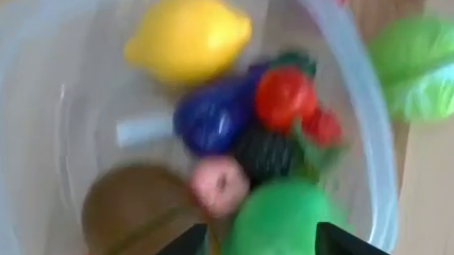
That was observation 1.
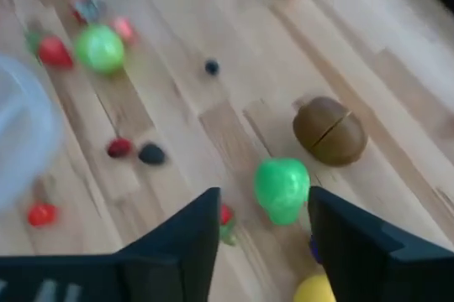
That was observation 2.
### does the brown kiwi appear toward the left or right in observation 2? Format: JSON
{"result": "right"}

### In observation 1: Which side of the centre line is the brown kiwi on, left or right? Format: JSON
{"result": "left"}

